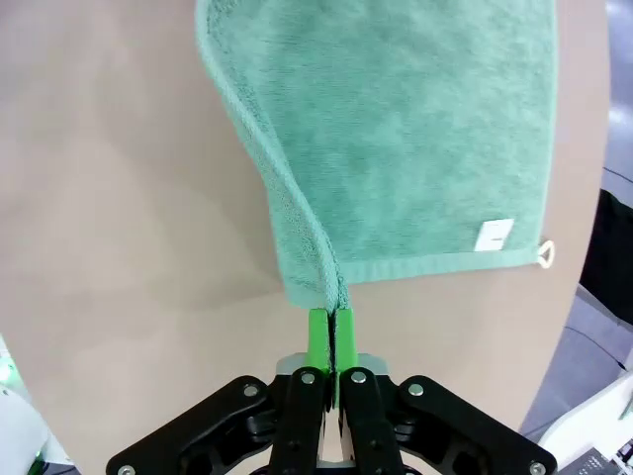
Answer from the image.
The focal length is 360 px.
Question: Depth to the white label at (495,235), please. Use a full sentence.
Answer: The white label at (495,235) appears at a camera distance of 11.2 inches.

Question: Is the spot at pixel (422,337) at a shallower depth than the towel at (396,130)? (Y/N)
Answer: N

Question: Q: distance between the spot at pixel (373,210) and the towel at (396,130)? Use a full sentence.
Answer: The segment joining the spot at pixel (373,210) and the towel at (396,130) has a length of 2.3 inches.

